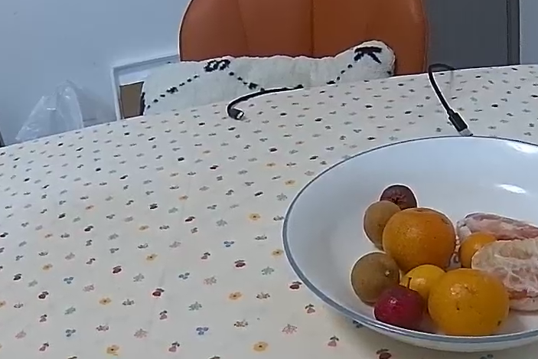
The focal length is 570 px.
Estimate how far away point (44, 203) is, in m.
0.499
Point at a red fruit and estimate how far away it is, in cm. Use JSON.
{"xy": [402, 308], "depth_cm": 27.4}
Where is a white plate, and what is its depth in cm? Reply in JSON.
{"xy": [461, 177], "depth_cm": 39.0}
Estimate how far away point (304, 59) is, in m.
0.970
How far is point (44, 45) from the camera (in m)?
1.738
